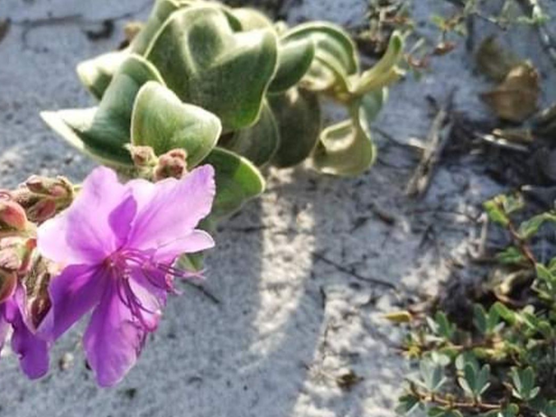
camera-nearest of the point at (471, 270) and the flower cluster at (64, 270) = flower cluster at (64, 270)
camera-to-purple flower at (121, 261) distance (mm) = 459
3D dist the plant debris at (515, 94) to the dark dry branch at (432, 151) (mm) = 38
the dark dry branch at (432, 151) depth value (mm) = 643
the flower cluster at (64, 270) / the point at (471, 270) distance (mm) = 210
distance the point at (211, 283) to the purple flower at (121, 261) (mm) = 150
